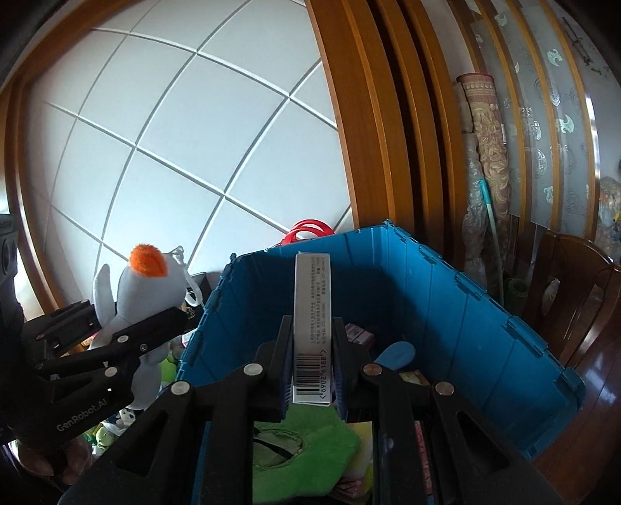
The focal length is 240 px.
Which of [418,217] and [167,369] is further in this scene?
[418,217]

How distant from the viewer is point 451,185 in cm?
77.7

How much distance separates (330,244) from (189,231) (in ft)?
1.806

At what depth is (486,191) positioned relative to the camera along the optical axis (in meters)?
0.788

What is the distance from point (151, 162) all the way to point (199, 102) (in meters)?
0.277

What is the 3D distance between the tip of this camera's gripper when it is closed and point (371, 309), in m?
0.556

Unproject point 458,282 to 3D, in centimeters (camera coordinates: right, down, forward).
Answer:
(21.4, 2.8, 29.5)

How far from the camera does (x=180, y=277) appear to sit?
5.44 inches

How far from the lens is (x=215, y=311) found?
1.194ft

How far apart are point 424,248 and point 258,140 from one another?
650 millimetres

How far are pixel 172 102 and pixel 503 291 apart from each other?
1688 millimetres

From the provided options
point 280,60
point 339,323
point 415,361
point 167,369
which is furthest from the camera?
point 280,60

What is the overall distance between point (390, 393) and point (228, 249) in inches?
34.14

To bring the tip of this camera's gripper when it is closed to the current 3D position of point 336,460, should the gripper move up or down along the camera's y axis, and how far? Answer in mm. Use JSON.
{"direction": "down", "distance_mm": 200}

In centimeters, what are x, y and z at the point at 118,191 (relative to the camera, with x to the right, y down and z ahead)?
(-74.7, -27.8, 67.9)

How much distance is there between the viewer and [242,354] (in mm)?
406

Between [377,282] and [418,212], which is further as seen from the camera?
[418,212]

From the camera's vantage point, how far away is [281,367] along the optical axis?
8.0 cm

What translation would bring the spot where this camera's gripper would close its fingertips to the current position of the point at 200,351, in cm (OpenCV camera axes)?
(-14.6, 8.0, 14.6)

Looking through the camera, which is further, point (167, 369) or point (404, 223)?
point (404, 223)

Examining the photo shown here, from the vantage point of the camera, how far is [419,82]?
59.7 cm

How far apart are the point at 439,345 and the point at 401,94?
31.20 inches

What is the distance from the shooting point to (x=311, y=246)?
0.585m

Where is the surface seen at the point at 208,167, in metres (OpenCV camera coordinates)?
(-0.355, -0.334, 0.737)

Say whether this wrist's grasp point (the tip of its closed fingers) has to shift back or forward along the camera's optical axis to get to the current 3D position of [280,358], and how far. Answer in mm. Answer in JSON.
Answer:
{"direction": "back", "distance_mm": 45}

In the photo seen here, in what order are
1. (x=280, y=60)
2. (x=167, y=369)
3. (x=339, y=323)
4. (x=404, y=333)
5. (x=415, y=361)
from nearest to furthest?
1. (x=339, y=323)
2. (x=415, y=361)
3. (x=404, y=333)
4. (x=167, y=369)
5. (x=280, y=60)

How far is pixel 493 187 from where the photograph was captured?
789 mm
